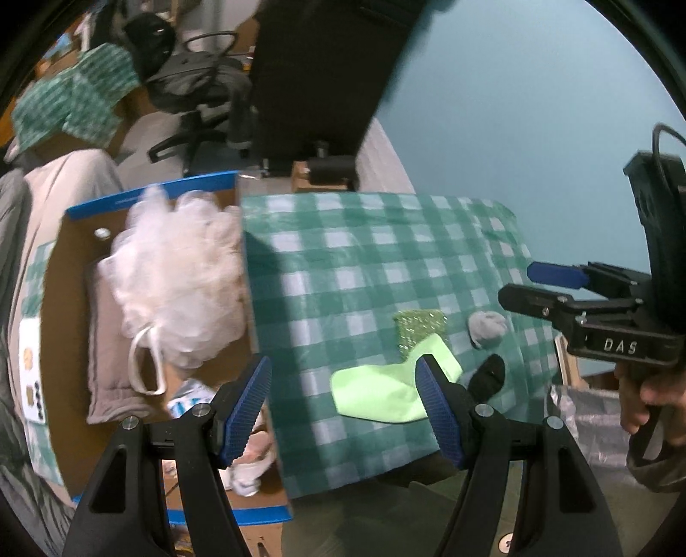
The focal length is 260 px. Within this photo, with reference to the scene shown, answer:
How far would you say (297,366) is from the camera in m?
0.285

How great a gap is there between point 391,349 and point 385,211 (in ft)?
0.688

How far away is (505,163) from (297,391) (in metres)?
0.614

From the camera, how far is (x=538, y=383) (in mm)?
360

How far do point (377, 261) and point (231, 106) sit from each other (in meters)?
1.035

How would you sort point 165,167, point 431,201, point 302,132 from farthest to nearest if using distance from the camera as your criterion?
1. point 165,167
2. point 302,132
3. point 431,201

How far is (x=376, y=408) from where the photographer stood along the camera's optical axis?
0.273 m

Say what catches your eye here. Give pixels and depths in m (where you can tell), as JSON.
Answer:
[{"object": "white bath loofah", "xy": [180, 291], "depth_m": 0.164}, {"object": "green checked table", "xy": [364, 257], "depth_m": 0.356}, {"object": "blue-edged cardboard box", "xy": [107, 205]}, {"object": "glittery green sponge", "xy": [418, 328], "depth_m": 0.327}, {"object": "folded grey fabric", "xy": [102, 342]}, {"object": "light green cloth", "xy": [377, 394], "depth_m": 0.281}]

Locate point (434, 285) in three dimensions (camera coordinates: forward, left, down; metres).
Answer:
(0.371, -0.137, -0.005)

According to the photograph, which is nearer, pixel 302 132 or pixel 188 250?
pixel 188 250

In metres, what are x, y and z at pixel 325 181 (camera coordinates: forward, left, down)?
(1.139, 0.073, -0.496)

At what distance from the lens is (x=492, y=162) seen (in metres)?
0.500

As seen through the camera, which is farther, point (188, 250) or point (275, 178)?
point (275, 178)

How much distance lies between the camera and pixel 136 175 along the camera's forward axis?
102.5cm

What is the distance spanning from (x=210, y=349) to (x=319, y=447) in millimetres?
163

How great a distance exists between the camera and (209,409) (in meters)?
0.073

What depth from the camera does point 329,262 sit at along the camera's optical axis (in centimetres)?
34.0

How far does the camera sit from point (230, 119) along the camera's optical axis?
928 millimetres
